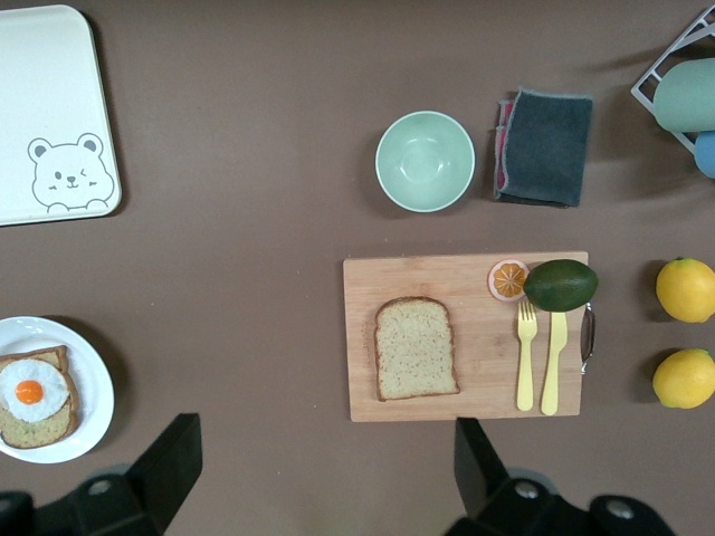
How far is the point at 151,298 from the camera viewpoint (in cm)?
61.7

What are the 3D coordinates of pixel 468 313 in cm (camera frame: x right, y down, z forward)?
(14.8, 6.0, 59.2)

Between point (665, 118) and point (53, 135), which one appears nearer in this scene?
point (665, 118)

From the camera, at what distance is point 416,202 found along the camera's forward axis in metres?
0.550

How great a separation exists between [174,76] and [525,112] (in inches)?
18.00

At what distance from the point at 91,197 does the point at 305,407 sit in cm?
42.1

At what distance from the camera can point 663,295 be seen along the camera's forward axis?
56.3cm

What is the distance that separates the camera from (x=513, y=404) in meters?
0.612

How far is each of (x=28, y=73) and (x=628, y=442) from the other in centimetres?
97.8

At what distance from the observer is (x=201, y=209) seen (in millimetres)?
593

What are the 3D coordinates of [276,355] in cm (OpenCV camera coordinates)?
(-12.1, 12.4, 62.3)

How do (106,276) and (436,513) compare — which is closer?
(106,276)

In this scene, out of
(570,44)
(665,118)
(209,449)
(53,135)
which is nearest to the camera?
(665,118)

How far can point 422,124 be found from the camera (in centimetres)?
53.2

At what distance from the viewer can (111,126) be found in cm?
57.9

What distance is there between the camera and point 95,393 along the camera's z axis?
2.063 ft

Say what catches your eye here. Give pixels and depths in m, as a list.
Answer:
- lemons [684, 379]: 0.558 m

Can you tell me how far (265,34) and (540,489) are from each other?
0.599m
